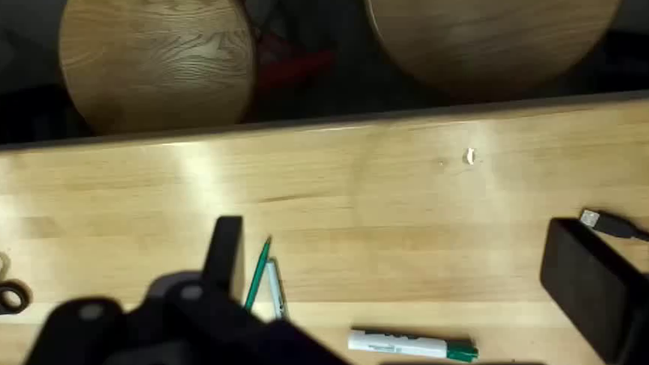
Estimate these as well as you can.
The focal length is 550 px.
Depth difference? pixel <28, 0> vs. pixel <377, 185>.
Roughly 107.4 cm

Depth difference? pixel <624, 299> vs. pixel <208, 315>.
Roughly 2.2 cm

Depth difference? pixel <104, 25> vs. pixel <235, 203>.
Roughly 30.1 cm

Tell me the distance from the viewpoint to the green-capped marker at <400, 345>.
Roughly 52.4 cm

